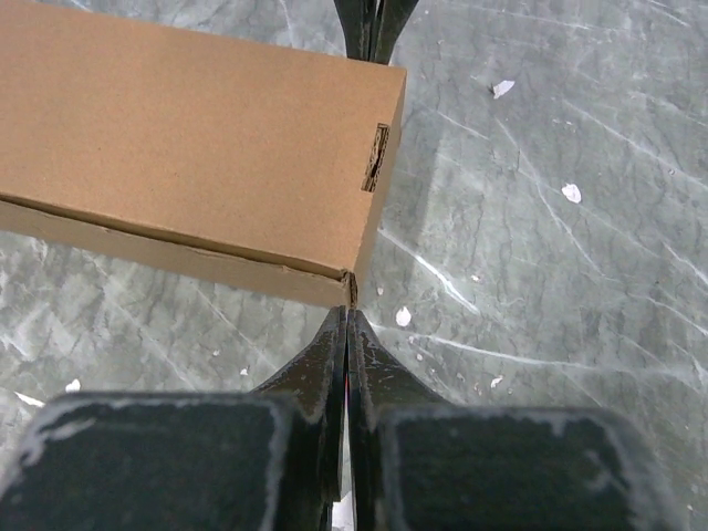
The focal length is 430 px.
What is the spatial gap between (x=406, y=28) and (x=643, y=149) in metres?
0.147

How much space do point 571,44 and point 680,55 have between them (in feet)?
0.203

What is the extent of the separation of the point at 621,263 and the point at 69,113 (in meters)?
0.242

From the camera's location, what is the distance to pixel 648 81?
0.239 meters

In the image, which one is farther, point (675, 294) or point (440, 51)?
point (440, 51)

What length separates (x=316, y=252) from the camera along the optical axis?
5.67 inches

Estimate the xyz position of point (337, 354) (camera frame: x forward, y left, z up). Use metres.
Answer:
(0.106, 0.004, -0.021)

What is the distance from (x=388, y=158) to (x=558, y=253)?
91mm

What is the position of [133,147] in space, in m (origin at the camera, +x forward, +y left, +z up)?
(0.158, 0.081, 0.044)

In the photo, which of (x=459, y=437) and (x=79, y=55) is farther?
(x=79, y=55)

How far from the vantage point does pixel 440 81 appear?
0.783 ft

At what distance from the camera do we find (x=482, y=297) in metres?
0.193

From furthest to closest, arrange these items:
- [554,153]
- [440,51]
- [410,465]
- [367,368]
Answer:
[440,51]
[554,153]
[367,368]
[410,465]

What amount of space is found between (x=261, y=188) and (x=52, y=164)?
7.8 centimetres

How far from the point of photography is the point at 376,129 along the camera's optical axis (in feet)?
0.528

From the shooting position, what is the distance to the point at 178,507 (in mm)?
33

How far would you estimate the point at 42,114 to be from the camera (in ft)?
0.538

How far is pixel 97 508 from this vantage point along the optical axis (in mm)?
33

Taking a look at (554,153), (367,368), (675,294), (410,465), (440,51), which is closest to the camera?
(410,465)

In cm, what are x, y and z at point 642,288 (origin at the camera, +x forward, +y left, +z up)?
(19.5, -13.1, -0.9)

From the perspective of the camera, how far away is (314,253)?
0.144 m

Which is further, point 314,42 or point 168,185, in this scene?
point 314,42
